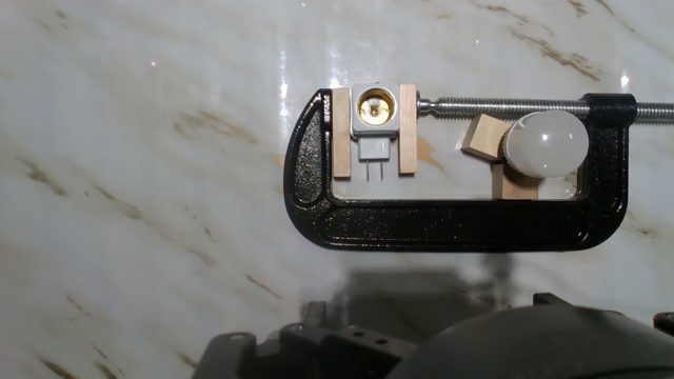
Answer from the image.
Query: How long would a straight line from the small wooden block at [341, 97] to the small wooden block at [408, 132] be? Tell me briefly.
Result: Best guess: 6.3 centimeters.
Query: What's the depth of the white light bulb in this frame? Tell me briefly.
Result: Looks like 34.4 centimeters.
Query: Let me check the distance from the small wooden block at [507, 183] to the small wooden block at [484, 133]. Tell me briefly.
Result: Best guess: 4.6 centimeters.
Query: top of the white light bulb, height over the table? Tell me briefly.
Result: It reaches 8.5 centimeters.
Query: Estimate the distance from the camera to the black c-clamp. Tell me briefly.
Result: The black c-clamp sits about 41.2 centimeters away.
